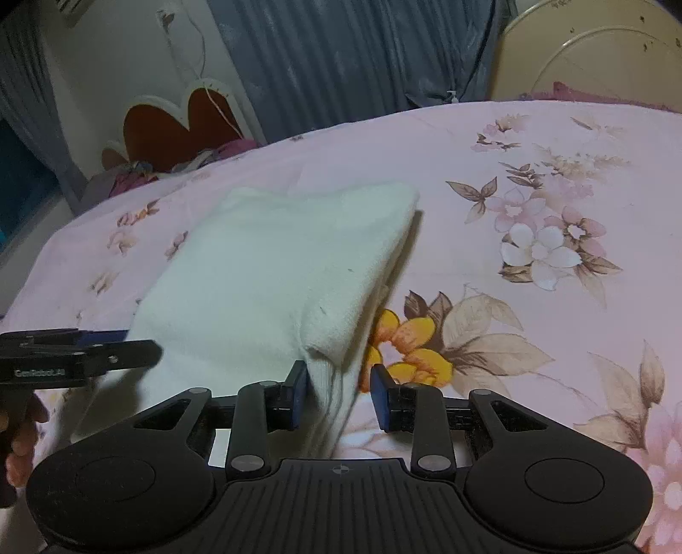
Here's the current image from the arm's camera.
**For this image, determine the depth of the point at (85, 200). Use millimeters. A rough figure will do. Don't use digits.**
one thousand six hundred fourteen millimetres

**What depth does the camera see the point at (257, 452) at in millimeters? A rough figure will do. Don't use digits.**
sixty-one millimetres

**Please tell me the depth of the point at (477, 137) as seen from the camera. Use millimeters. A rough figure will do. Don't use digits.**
three hundred one millimetres

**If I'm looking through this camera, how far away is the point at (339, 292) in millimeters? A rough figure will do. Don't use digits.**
one hundred forty-four millimetres

